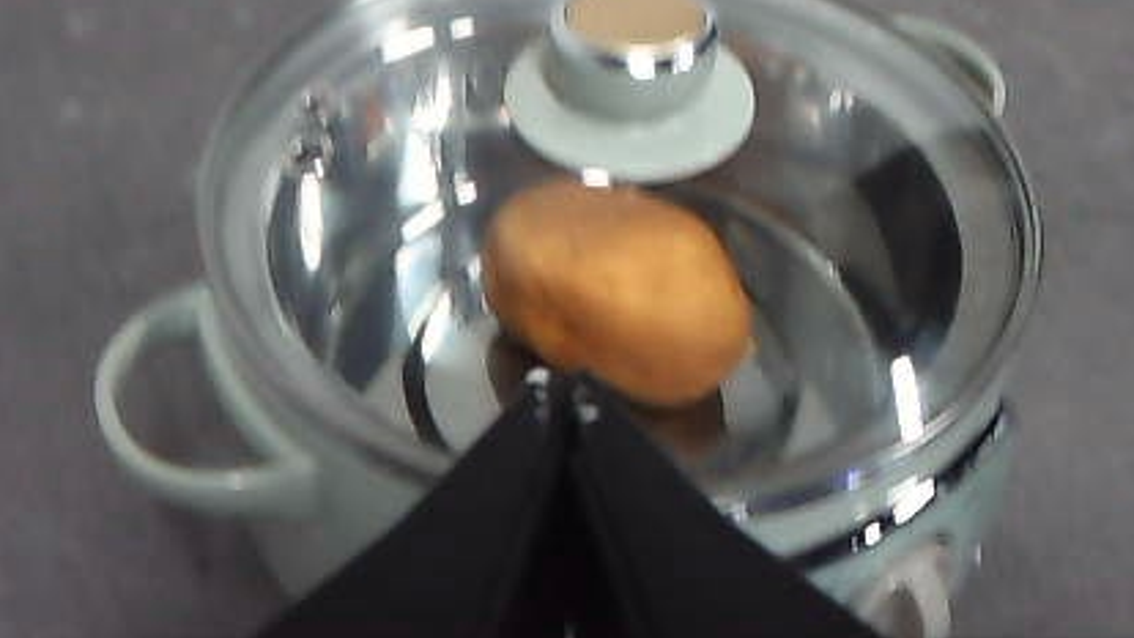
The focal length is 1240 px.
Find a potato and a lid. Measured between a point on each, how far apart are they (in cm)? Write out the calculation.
Potato: at (612, 283), depth ≈ 40.0 cm
Lid: at (850, 168), depth ≈ 41.5 cm
Gap in the image plane ≈ 8.8 cm
Depth gap = 41.5 − 40.0 = 1.5 cm
Distance = √(gap in the image plane² + depth gap²) = √(8.8² + 1.5²) = 8.9 cm
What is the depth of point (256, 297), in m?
0.34
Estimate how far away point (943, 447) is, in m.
0.31
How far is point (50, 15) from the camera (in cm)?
65.3
